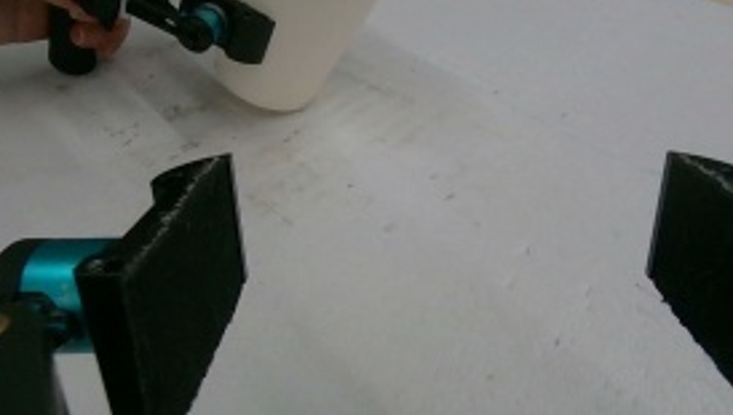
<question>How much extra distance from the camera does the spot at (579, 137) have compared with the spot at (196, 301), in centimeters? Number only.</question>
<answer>18.9</answer>
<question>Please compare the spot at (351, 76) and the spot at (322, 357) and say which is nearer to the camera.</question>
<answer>spot at (322, 357)</answer>
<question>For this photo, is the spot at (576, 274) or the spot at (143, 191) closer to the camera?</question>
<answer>spot at (576, 274)</answer>
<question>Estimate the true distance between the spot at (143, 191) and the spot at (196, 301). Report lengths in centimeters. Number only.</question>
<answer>18.5</answer>
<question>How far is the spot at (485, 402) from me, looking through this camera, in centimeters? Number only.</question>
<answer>18.0</answer>
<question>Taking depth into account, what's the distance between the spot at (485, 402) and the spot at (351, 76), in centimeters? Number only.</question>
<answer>20.3</answer>
